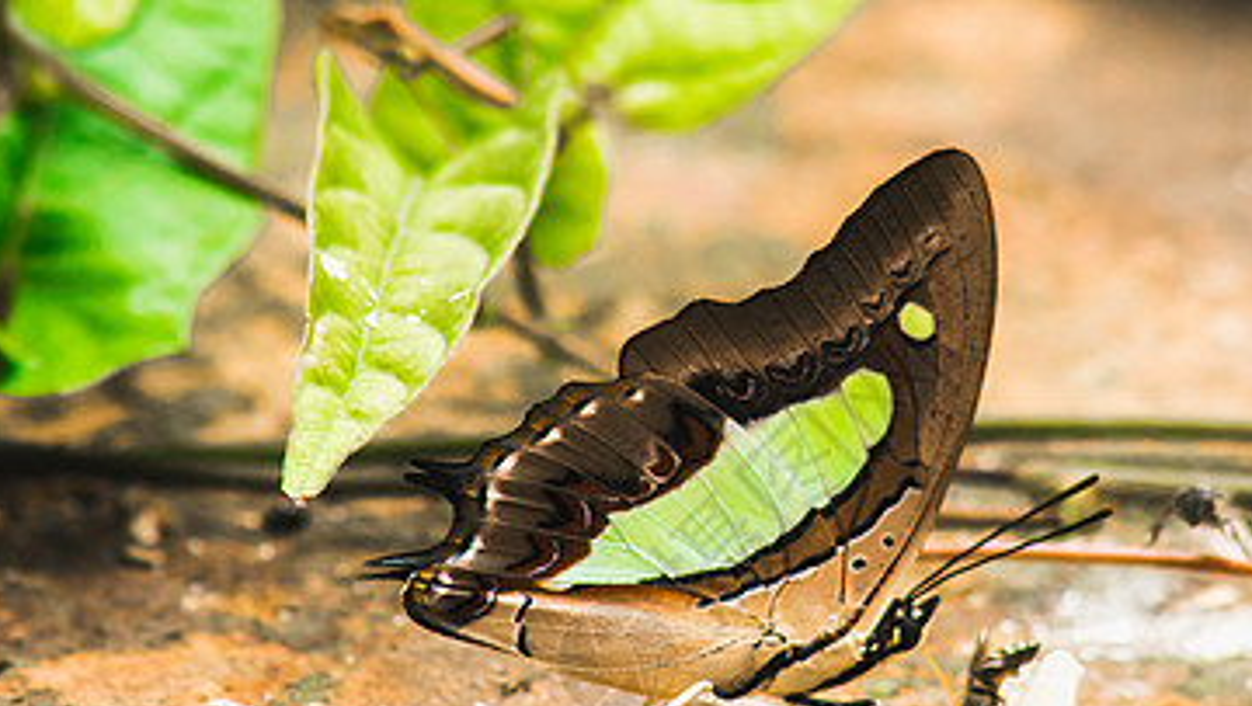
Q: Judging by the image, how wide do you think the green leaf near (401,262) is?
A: 14 mm
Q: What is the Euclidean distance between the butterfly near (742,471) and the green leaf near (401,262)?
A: 30 mm
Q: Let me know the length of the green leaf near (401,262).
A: 36 mm
